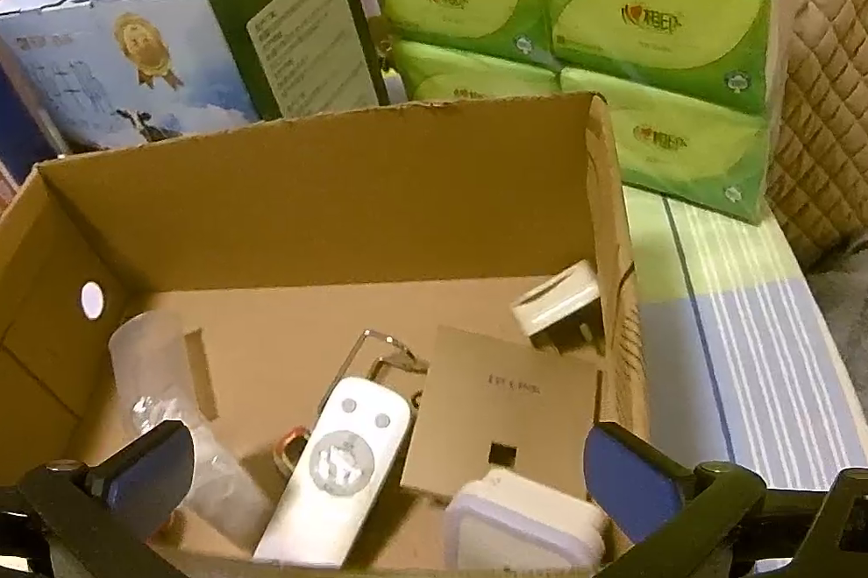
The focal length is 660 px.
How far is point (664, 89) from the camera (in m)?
0.33
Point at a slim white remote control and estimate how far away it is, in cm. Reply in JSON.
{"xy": [364, 424], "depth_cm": 29.1}
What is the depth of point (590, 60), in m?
0.35
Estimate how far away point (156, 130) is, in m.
0.42
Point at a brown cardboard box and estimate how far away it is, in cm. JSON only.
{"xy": [286, 238], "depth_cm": 37.9}
